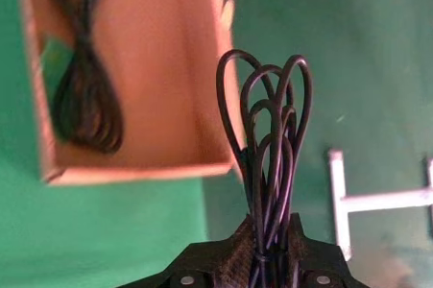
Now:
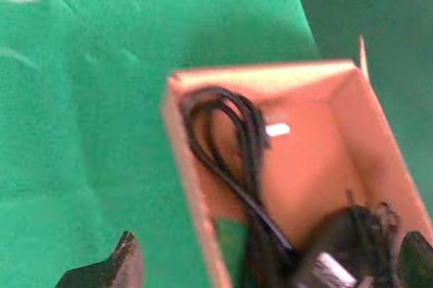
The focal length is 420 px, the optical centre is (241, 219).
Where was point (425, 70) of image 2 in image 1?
[312, 11]
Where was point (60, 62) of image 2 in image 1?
out of view
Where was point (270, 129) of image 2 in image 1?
out of view
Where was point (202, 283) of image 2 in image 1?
[23, 85]
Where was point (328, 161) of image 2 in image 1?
[165, 25]
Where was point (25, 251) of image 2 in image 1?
out of view
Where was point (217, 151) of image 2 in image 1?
out of view
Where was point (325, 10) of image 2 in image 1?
out of view
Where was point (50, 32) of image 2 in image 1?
out of view
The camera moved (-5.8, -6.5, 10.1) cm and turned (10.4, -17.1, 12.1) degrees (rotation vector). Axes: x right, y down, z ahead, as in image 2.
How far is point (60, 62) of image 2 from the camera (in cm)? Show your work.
Same point in image 1: out of view, so can't triangulate
Depth by eye ≈ 33.6 cm
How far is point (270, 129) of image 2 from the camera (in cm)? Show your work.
Same point in image 1: out of view, so can't triangulate
Depth by eye ≈ 35.8 cm
